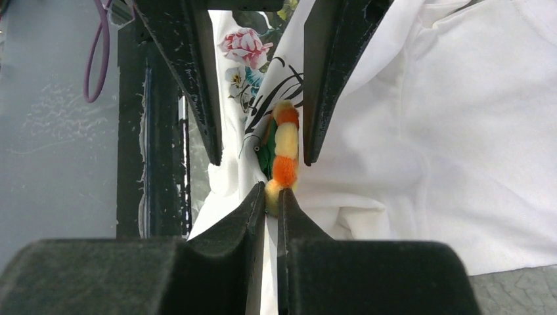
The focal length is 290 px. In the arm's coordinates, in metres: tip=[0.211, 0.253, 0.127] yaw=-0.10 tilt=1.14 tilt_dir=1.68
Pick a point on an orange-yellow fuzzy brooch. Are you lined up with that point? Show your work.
Orange-yellow fuzzy brooch: pixel (277, 151)
Going straight down, the gripper lands at: (331, 203)
Gap right in the image: about 0.010 m (measured in the arm's xy plane; from this camera angle, the point appears left of the landing spot)
Gap up in the image: about 0.018 m
Image right, in the arm's axes = (cos(yaw), sin(yaw)) = (cos(-0.10), sin(-0.10)) = (0.995, -0.100)
Image up, in the arm's axes = (-sin(yaw), cos(yaw)) = (0.100, 0.995)
Move = gap right * image right + gap up * image up = 0.010 * (0.995, -0.100) + 0.018 * (0.100, 0.995) = (0.012, 0.017) m
Goal = tip + move = (0.211, 0.253) + (0.012, 0.017) = (0.223, 0.270) m
Distance to move = sqrt(0.012^2 + 0.017^2) = 0.021 m
Lined up (within 0.02 m)? 0.021 >= 0.02, so no
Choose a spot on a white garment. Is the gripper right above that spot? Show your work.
White garment: pixel (434, 170)
Going straight down, the gripper lands at: (331, 203)
Gap right in the image: about 0.083 m
Gap up in the image: about 0.022 m
Image right, in the arm's axes = (cos(yaw), sin(yaw)) = (cos(-0.10), sin(-0.10)) = (0.995, -0.100)
Image up, in the arm's axes = (-sin(yaw), cos(yaw)) = (0.100, 0.995)
Move = gap right * image right + gap up * image up = 0.083 * (0.995, -0.100) + 0.022 * (0.100, 0.995) = (0.085, 0.014) m
Goal = tip + move = (0.211, 0.253) + (0.085, 0.014) = (0.296, 0.267) m
Distance to move = sqrt(0.085^2 + 0.014^2) = 0.086 m
Lined up (within 0.02 m)? 0.086 >= 0.02, so no
